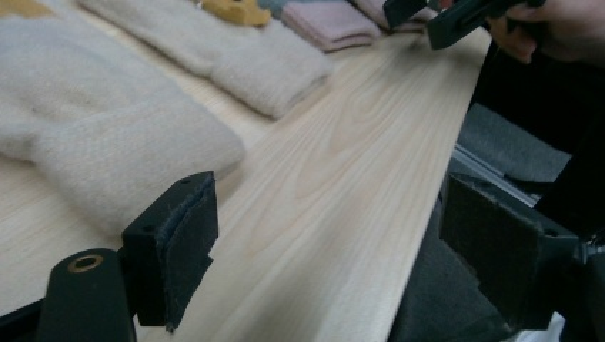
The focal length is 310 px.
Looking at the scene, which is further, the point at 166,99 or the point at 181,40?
the point at 181,40

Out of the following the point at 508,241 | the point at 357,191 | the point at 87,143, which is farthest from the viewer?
the point at 357,191

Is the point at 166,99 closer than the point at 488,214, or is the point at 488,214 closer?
the point at 488,214

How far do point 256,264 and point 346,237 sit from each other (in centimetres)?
4.8

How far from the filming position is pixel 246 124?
182 mm

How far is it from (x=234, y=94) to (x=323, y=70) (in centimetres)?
6.7

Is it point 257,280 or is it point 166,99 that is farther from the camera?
point 166,99

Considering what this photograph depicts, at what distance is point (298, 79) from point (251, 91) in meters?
0.034

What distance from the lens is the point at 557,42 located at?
25.6 cm

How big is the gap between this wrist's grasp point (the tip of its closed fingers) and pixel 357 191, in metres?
0.067

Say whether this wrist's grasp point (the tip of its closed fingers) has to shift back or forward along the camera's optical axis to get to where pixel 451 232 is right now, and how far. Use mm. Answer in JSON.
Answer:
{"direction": "back", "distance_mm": 18}

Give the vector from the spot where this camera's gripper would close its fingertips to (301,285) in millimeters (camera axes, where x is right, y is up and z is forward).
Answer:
(-10, -43, 22)

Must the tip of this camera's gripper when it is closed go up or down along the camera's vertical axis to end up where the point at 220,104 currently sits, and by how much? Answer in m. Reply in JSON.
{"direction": "up", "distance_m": 0.047}

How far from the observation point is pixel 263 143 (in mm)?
178

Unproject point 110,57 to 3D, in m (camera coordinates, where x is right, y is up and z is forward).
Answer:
(-0.111, 0.066, 0.178)

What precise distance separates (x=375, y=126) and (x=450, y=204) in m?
0.129

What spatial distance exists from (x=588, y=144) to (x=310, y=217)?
0.338 meters

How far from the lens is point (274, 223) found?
150 mm

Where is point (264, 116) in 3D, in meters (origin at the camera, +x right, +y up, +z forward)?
(-0.023, 0.034, 0.191)

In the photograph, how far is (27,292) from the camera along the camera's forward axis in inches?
4.18

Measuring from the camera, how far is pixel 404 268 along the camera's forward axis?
156mm

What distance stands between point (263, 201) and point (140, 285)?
92 millimetres

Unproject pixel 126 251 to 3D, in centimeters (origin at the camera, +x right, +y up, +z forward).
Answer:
(-3.6, -1.7, 6.3)

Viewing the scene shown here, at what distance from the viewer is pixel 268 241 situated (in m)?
0.144

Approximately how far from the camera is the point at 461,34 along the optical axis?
0.220 m

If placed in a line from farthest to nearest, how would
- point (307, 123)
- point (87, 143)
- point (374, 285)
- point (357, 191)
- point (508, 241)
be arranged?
point (307, 123) > point (357, 191) > point (374, 285) > point (87, 143) > point (508, 241)

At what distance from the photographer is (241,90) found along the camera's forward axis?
188 millimetres
